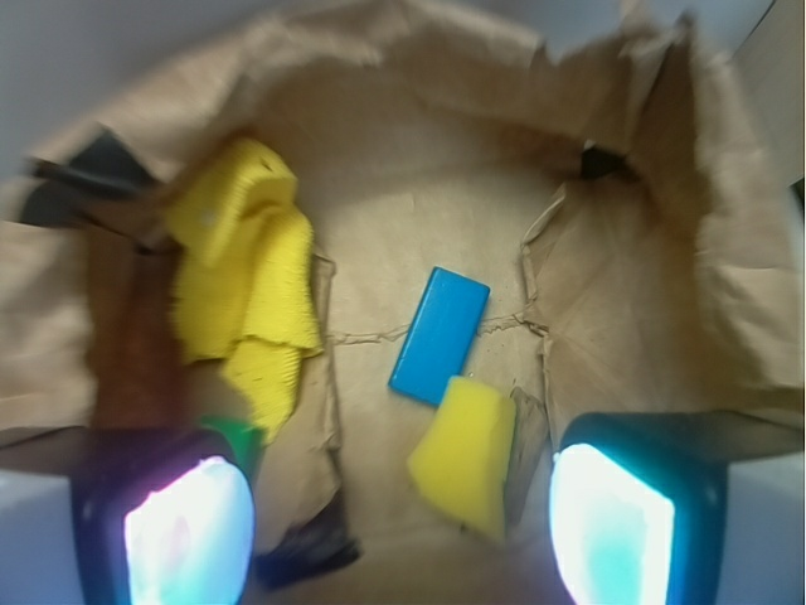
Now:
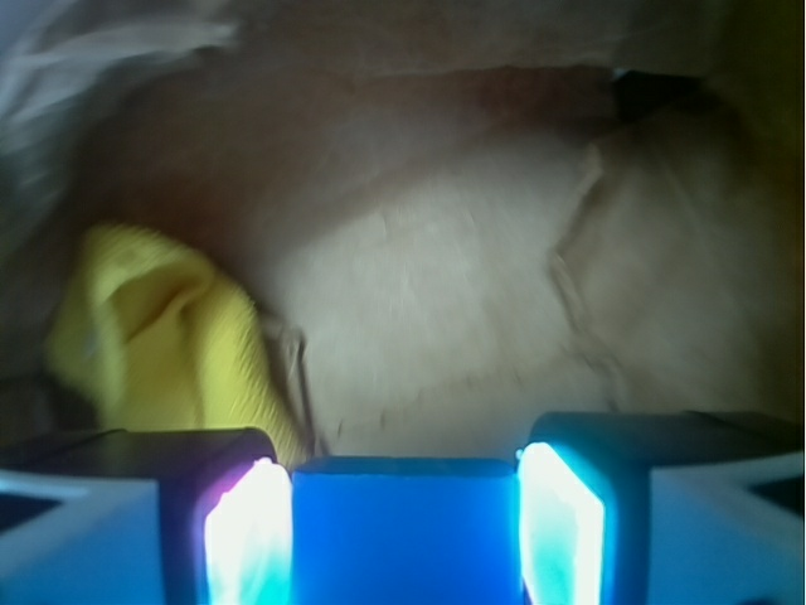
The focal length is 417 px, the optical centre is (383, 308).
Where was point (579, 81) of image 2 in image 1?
[563, 145]
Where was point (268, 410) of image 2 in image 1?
[307, 303]
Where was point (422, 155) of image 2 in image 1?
[451, 164]
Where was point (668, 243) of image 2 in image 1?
[595, 262]
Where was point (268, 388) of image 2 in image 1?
[309, 290]
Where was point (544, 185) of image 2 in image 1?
[525, 206]
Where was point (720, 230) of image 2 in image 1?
[630, 260]
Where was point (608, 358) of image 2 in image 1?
[541, 327]
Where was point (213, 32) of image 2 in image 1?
[372, 54]
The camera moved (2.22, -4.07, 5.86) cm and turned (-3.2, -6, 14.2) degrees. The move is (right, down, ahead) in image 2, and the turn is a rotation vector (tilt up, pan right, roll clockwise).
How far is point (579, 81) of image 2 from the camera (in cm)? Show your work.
Same point in image 1: (563, 145)
Lens distortion: too large to triangulate
Depth ≈ 13.3 cm
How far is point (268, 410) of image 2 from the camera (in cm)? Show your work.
Same point in image 1: (307, 303)
Lens distortion: small
Corrected for the turn = (307, 303) rotated by (3.2, 6, -14.2) degrees = (349, 293)
Disparity in y = 293 - 410 = -117 px
Pixels from centre = 293 - 308 = -15 px
Depth = (focal length × move down - pixels from centre × move ahead) / disparity = (417 × (-4.07) - (-15) × 5.86) / (-117) = (-1697.19 - (-87.9)) / (-117) = -1609.29 / (-117) = 13.8 cm
